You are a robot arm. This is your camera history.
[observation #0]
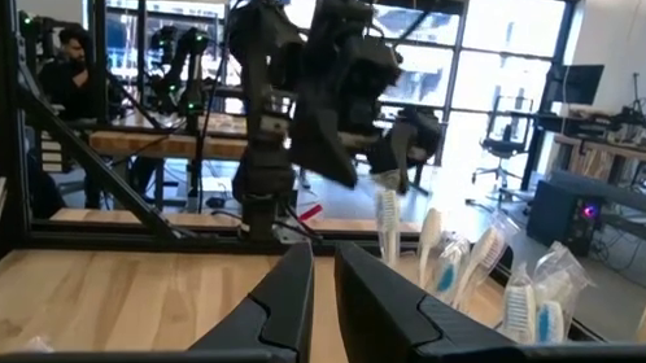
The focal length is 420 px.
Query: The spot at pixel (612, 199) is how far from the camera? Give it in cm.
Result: The spot at pixel (612, 199) sits about 309 cm away.
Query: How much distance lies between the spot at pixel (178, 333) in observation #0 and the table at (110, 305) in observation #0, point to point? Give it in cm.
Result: About 10 cm.
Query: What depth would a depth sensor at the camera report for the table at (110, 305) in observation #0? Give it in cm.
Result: It's about 47 cm away.
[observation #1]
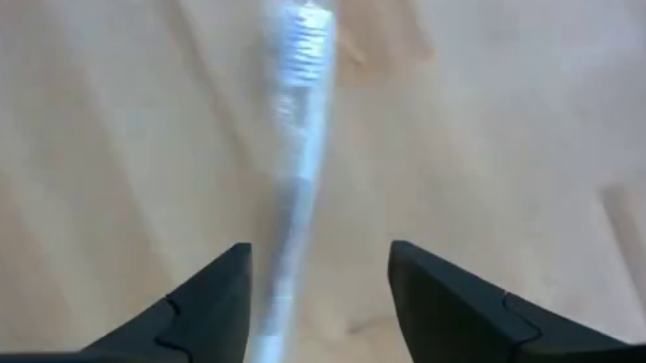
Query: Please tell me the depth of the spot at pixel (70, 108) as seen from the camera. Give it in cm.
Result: I'd say 14 cm.
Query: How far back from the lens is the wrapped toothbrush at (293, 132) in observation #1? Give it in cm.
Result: Somewhere near 16 cm.
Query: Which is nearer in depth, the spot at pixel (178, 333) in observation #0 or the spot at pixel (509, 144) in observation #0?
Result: the spot at pixel (178, 333) in observation #0
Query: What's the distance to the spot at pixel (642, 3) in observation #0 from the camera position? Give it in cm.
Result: 385 cm.
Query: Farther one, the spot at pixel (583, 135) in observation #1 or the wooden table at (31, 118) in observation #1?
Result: The farther one is the spot at pixel (583, 135) in observation #1.
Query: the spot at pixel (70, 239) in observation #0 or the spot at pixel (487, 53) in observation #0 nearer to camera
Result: the spot at pixel (70, 239) in observation #0
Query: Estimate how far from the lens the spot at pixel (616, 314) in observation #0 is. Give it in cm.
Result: I'd estimate 238 cm.
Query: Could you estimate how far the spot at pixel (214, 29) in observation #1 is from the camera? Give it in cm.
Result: Looks like 15 cm.
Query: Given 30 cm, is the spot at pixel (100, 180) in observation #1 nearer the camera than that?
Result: Yes.
